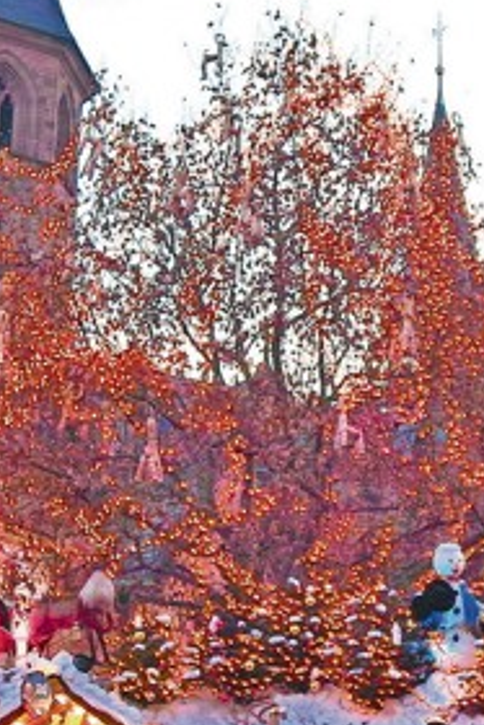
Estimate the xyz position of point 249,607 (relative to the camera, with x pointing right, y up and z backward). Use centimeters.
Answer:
(8, -245, -1892)

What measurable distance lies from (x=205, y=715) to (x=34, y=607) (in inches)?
123

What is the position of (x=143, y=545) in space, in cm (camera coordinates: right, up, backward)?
(-131, -243, -2522)

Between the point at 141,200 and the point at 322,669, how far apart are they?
11196 millimetres

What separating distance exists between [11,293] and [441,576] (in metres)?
10.9

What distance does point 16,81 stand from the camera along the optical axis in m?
54.8

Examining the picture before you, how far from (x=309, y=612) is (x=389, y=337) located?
8522 mm

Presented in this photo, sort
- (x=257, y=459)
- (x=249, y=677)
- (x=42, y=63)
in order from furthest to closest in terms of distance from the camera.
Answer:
(x=42, y=63)
(x=257, y=459)
(x=249, y=677)

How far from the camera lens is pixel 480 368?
87.5 feet

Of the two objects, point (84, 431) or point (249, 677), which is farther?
point (84, 431)

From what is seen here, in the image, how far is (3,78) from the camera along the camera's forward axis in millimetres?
54708

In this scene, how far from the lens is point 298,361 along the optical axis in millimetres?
24591

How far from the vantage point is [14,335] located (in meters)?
25.9

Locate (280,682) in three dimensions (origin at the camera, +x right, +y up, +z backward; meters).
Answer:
(0.32, -2.64, -15.62)

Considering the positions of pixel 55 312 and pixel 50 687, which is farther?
pixel 55 312

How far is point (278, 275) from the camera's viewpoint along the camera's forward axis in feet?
80.3

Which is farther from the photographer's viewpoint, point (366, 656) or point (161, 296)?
point (161, 296)

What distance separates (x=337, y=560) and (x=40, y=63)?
1308 inches

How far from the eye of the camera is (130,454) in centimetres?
2582

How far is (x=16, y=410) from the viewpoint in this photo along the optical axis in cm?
2553

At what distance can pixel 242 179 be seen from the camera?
988 inches

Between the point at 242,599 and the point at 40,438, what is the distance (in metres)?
6.35

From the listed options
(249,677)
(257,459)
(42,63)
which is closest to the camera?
(249,677)
